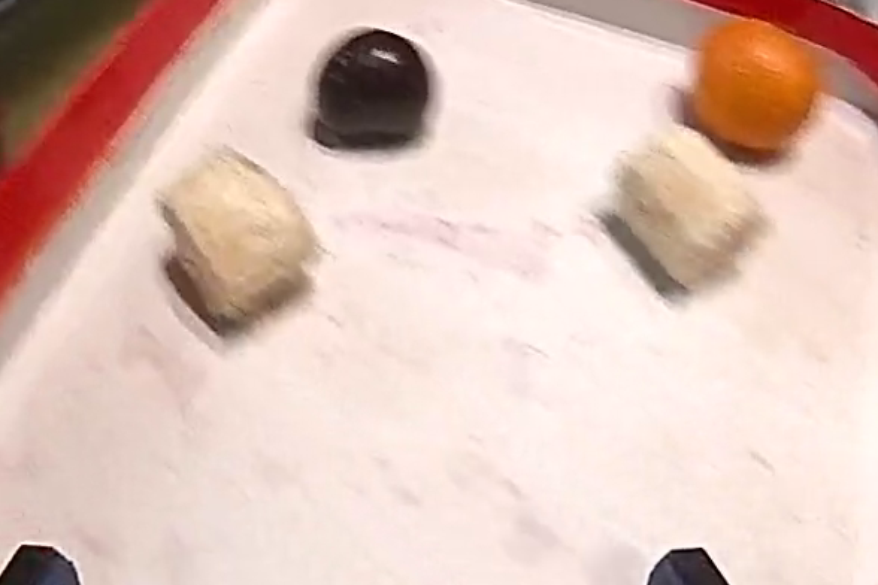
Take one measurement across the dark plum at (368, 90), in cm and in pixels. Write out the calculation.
Physical span ~ 2.7 cm
Opposite edges: (316, 85), (431, 96)
Span in the image = sqrt((431 - 316)**2 + (96 - 85)**2) = 116 px
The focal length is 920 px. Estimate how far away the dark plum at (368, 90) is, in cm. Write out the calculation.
Depth = focal length * physical span / span in the image = 920 * 2.7 / 116 = 21.4 cm
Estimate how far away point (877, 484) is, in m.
0.175
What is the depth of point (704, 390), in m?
0.187
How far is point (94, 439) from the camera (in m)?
0.176
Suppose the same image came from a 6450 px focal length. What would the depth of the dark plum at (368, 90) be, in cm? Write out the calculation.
Depth = focal length * physical span / span in the image = 6450 * 2.7 / 116 = 150.1 cm
